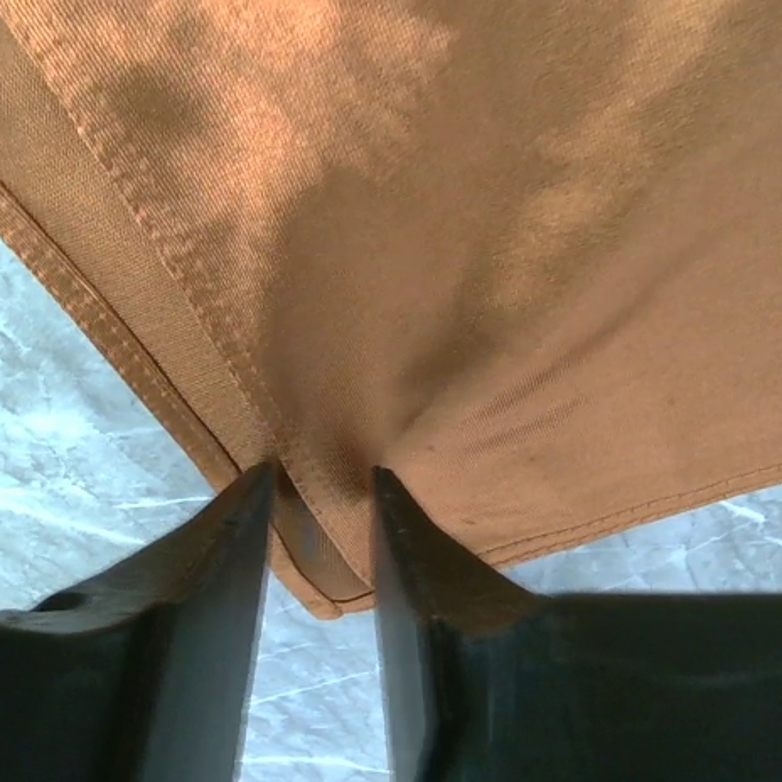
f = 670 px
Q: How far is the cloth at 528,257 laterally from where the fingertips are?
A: 0.039 metres right, roughly.
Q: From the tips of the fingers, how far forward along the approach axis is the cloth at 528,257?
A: Something like 0.016 metres.
